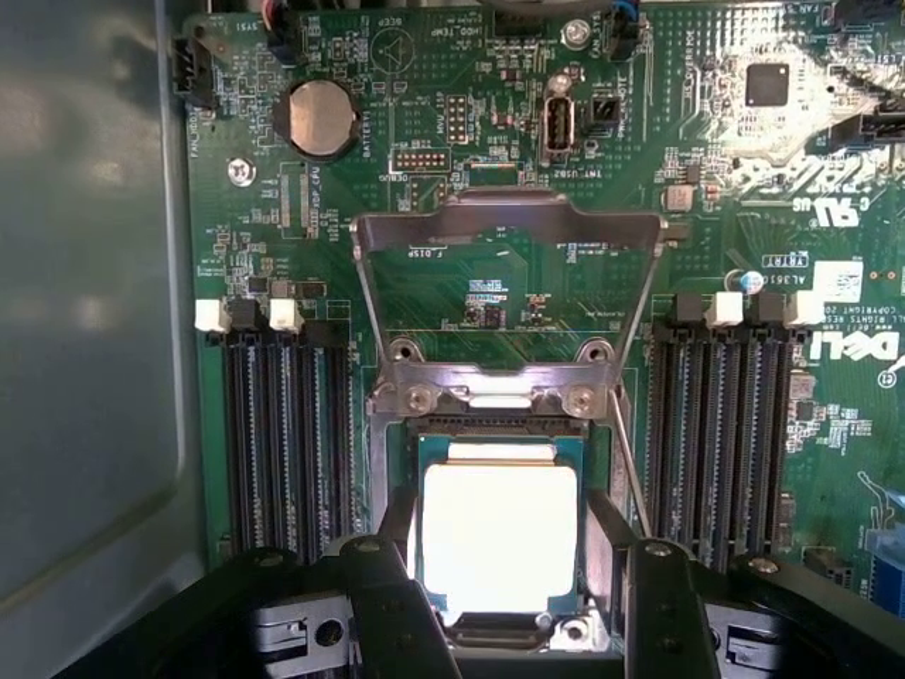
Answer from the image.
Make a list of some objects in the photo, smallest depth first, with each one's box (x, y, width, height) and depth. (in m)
1. black square chip: [745, 64, 44, 44]; 0.148 m
2. green motherboard: [184, 1, 721, 596]; 0.150 m
3. black memory slot: [765, 344, 28, 208]; 0.152 m
4. black memory slot: [710, 341, 32, 230]; 0.153 m
5. black memory slot: [677, 341, 31, 214]; 0.155 m
6. black memory slot: [730, 338, 32, 217]; 0.155 m
7. black memory slot: [747, 338, 35, 215]; 0.156 m
8. black memory slot: [645, 340, 25, 196]; 0.157 m
9. black square chip: [796, 402, 18, 20]; 0.158 m
10. black memory slot: [659, 341, 30, 199]; 0.158 m
11. black memory slot: [691, 342, 34, 222]; 0.159 m
12. black memory slot: [324, 347, 30, 192]; 0.161 m
13. black square chip: [247, 276, 22, 18]; 0.163 m
14. black memory slot: [263, 342, 30, 207]; 0.165 m
15. black memory slot: [246, 345, 33, 201]; 0.165 m
16. black memory slot: [222, 345, 34, 210]; 0.165 m
17. black memory slot: [279, 344, 26, 211]; 0.165 m
18. black memory slot: [296, 347, 29, 217]; 0.168 m

